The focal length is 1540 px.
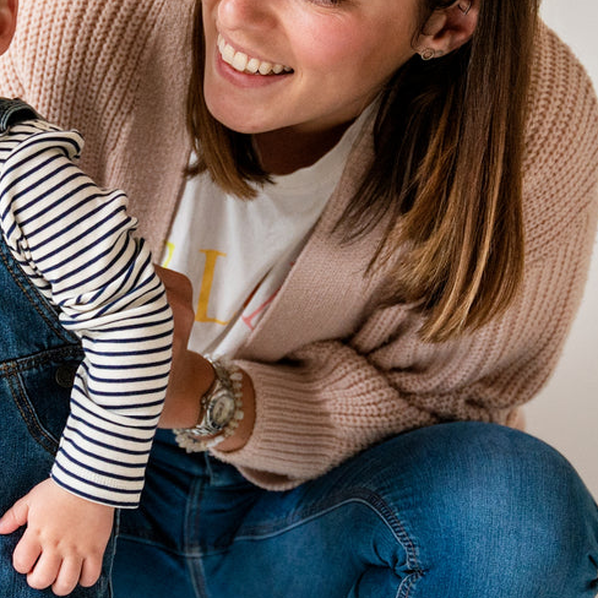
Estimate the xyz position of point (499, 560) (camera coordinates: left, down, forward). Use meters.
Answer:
(-0.16, 0.21, 1.26)

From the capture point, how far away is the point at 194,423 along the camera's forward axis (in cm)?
130

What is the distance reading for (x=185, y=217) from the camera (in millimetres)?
1401

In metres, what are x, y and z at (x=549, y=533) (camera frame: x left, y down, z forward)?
(-0.21, 0.19, 1.27)

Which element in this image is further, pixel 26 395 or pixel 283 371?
pixel 283 371

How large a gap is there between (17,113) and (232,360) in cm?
37

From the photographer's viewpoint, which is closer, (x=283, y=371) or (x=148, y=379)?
(x=148, y=379)

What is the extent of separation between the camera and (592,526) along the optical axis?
51.9 inches

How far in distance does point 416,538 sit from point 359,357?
0.20 meters

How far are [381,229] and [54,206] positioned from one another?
1.26ft

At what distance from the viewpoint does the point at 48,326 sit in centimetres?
108

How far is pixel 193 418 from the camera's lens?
1.30 m

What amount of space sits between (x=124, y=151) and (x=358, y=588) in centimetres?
44

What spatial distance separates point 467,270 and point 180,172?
0.27 metres

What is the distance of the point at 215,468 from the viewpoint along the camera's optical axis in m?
1.41

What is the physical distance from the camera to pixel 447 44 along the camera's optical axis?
4.17 ft

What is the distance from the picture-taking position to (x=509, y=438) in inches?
52.8

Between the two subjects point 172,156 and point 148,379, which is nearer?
point 148,379

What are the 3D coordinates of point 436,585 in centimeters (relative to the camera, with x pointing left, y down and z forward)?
(-11, 24, 128)

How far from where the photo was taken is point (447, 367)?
55.8 inches

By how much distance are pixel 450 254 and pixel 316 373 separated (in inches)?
7.5
